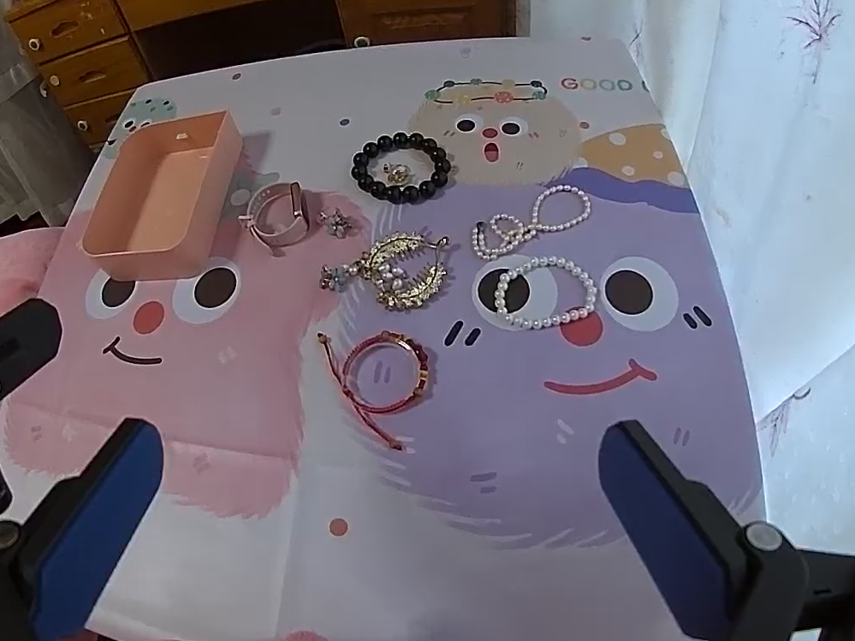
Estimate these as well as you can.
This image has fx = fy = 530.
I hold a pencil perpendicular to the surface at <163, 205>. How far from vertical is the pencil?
About 1°.
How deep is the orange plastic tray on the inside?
About 4.3 cm.
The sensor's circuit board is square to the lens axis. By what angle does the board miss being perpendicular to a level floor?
About 62°.
